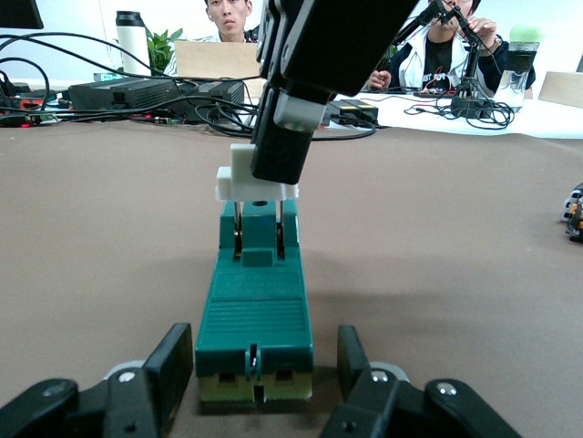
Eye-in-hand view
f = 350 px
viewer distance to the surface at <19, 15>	25.3 inches
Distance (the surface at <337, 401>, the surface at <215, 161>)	13.6 inches
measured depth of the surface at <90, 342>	6.5 inches
